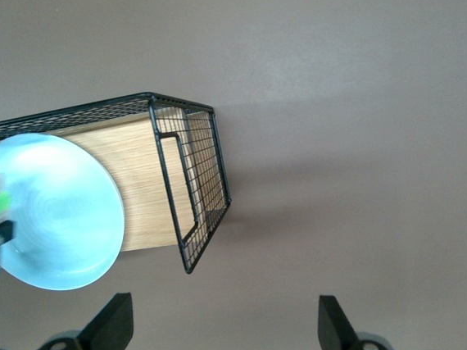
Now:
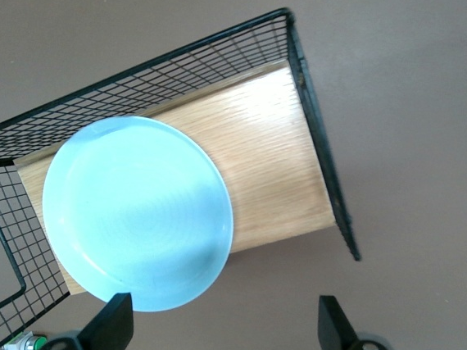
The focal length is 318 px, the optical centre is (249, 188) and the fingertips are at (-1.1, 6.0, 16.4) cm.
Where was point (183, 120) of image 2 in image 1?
[94, 142]
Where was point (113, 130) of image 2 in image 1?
[34, 142]
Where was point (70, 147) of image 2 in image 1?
[0, 150]
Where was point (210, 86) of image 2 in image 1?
[118, 118]
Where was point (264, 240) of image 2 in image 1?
[152, 244]
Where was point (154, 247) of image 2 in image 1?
[64, 238]
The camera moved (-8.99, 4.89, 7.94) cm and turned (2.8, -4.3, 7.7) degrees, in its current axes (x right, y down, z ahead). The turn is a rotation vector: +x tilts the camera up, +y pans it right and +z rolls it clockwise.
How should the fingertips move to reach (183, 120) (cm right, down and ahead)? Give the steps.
In image 1: (94, 142)
Lens distortion: small
Corrected for the turn = (94, 142) rotated by (-2.8, 4.3, -7.7) degrees = (120, 178)
Parallax in x = 120 − 183 = -63 px
Pixels from centre = 120 − 249 = -129 px
Depth = (focal length × move right − pixels from centre × move ahead) / parallax = (318 × (-8.99) − (-129) × 7.94) / (-63) = (-2858.82 − (-1024.26)) / (-63) = -1834.56 / (-63) = 29.1 cm
Right of the camera = (x − centre x) × depth / focal length = (183 − 249) × 29.1 / 318 = -6.0 cm
Down from the camera = (y − centre y) × depth / focal length = (120 − 188) × 29.1 / 318 = -6.2 cm
Offset = (right, down, depth) − fingertips = (-6.0, -6.2, 29.1) − (-1.1, 6.0, 16.4) = (-4.9, -12.2, 12.7) cm
Is that point where the fingertips would close? no
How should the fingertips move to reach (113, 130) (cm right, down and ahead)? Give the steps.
In image 1: (34, 142)
Lens distortion: small
Corrected for the turn = (34, 142) rotated by (-2.8, 4.3, -7.7) degrees = (65, 186)
Parallax in y = 186 − 130 = 56 px
Pixels from centre = 186 − 188 = -2 px
Depth = (focal length × move down − pixels from centre × move ahead) / parallax = (318 × 4.89 − (-2) × 7.94) / 56 = (1555.02 − (-15.88)) / 56 = 1570.9 / 56 = 28.1 cm
Right of the camera = (x − centre x) × depth / focal length = (113 − 249) × 28.1 / 318 = -12.0 cm
Down from the camera = (y − centre y) × depth / focal length = (130 − 188) × 28.1 / 318 = -5.1 cm
Offset = (right, down, depth) − fingertips = (-12.0, -5.1, 28.1) − (-1.1, 6.0, 16.4) = (-10.9, -11.1, 11.7) cm
Is that point where the fingertips would close? no
